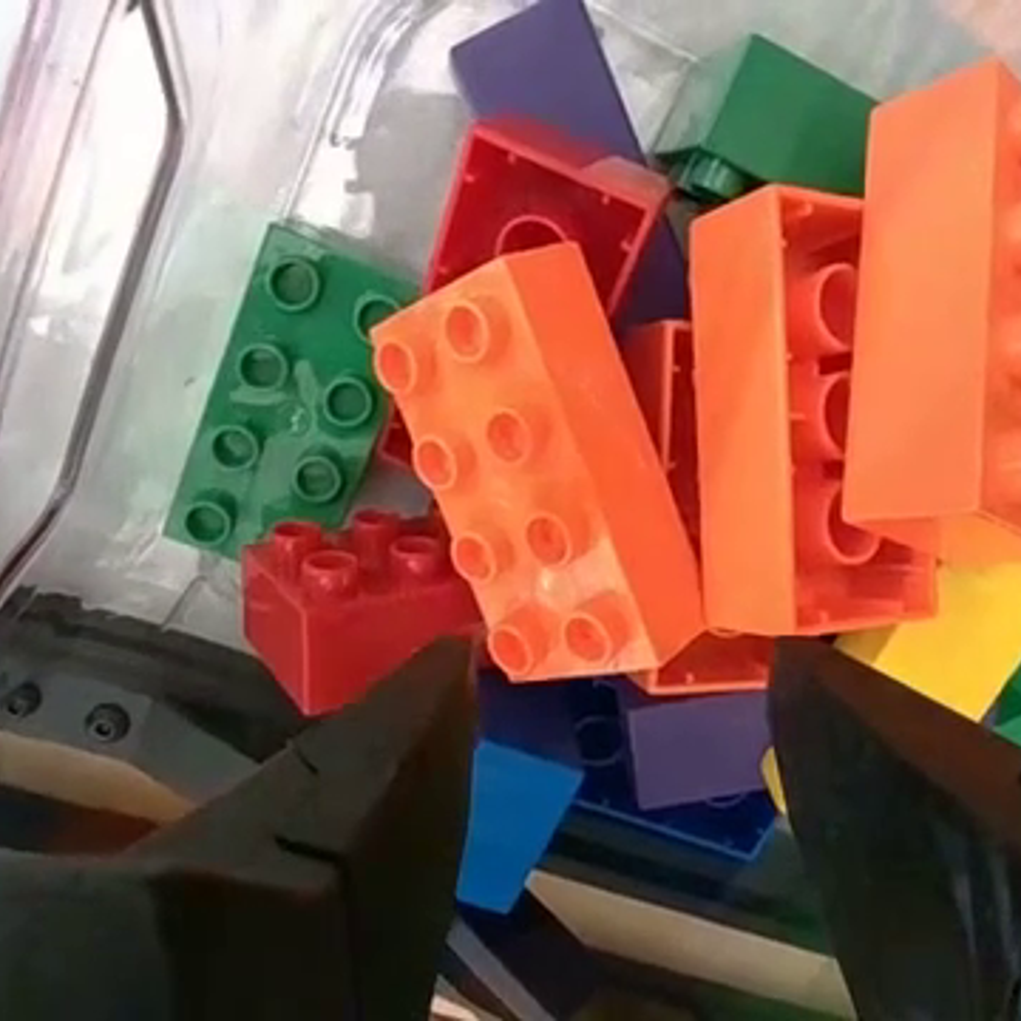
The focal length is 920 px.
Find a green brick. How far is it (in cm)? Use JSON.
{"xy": [296, 406], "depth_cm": 17.0}
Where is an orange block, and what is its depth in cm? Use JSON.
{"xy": [497, 364], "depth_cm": 12.7}
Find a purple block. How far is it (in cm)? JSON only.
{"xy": [531, 69], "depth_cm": 16.1}
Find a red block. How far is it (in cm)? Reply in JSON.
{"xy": [353, 594], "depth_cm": 14.8}
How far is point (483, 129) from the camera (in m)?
0.142
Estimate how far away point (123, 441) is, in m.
0.191
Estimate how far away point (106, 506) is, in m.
0.195
